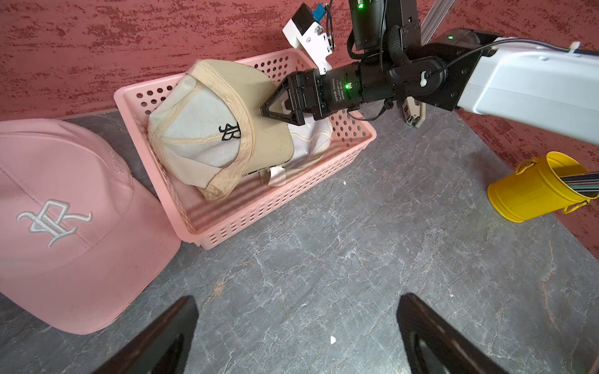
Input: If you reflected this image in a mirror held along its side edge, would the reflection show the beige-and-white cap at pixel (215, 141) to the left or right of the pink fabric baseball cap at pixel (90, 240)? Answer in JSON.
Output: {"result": "left"}
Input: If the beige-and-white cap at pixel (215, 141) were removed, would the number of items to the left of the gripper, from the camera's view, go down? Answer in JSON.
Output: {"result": "yes"}
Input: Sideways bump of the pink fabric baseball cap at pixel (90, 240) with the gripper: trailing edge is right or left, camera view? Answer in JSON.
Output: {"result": "right"}
